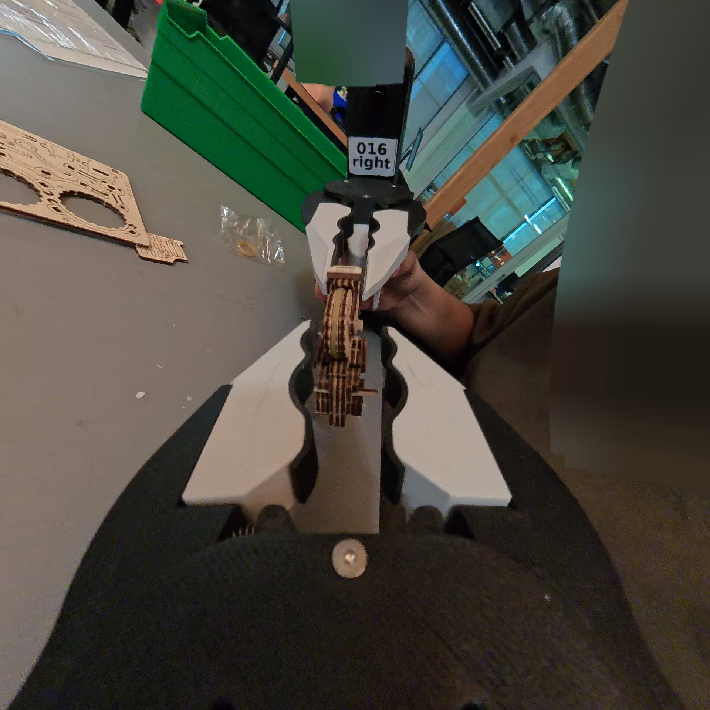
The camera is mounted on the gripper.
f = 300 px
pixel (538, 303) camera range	309 mm
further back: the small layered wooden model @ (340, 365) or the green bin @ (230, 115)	The green bin
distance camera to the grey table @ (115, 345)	156 mm
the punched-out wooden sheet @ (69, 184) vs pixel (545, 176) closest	The punched-out wooden sheet @ (69, 184)
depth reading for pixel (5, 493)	101 mm
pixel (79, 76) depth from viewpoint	287 mm
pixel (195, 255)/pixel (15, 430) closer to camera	Pixel (15, 430)
